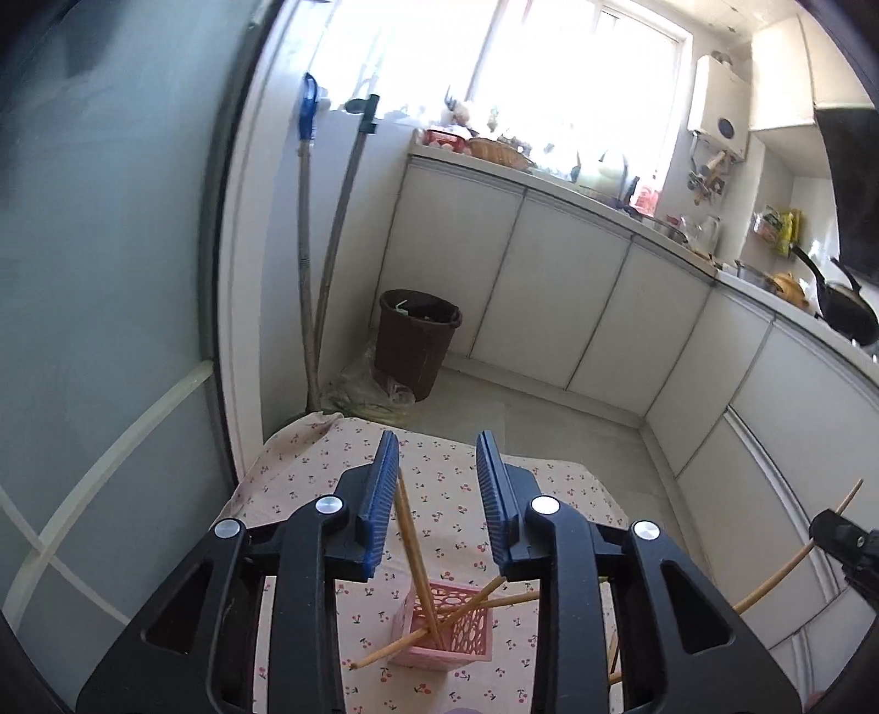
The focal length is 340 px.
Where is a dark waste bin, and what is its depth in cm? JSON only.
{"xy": [416, 325], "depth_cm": 92.6}
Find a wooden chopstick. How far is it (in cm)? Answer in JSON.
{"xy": [419, 589], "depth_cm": 23.6}
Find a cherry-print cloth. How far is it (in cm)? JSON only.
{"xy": [300, 464], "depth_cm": 44.1}
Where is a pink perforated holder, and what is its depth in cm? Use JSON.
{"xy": [468, 638], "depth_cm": 23.7}
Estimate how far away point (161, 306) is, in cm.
20.3
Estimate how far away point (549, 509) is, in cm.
7.7
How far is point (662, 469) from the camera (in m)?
1.019
